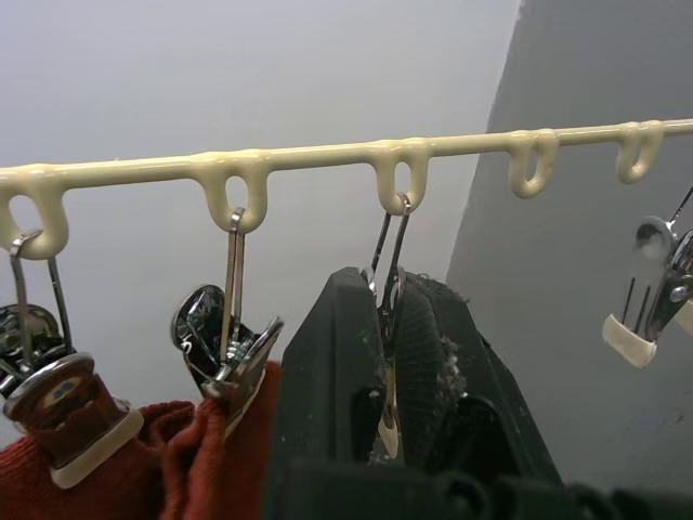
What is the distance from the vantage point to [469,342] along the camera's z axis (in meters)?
0.073

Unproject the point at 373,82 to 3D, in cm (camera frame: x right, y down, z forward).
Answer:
(4.0, -27.5, 66.1)

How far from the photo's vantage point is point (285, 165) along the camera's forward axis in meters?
0.123

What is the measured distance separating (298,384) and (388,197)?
6.9 centimetres

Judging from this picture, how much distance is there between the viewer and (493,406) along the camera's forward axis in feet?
0.206

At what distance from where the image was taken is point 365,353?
6.8 cm

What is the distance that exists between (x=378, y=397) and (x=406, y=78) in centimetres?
69.5

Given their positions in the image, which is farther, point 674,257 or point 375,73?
point 375,73

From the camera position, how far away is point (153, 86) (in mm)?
555

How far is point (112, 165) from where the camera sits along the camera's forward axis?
11.0 centimetres

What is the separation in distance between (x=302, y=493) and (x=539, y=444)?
38 millimetres

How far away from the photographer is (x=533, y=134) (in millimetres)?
128

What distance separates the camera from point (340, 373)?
0.064 metres

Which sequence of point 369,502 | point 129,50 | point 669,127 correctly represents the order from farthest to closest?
point 129,50 → point 669,127 → point 369,502

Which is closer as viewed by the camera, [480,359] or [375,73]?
[480,359]

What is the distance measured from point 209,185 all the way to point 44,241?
0.162 ft

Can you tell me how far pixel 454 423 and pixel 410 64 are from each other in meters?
0.695

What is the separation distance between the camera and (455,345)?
2.80 inches

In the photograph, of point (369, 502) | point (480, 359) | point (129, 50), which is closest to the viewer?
point (369, 502)

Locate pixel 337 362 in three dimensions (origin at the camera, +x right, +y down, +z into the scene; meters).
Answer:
(-0.002, 0.016, 0.065)

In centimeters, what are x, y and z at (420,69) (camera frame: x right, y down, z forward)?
(11.7, -30.4, 68.0)

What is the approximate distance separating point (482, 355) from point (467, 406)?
11 millimetres

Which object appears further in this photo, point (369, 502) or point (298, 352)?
point (298, 352)
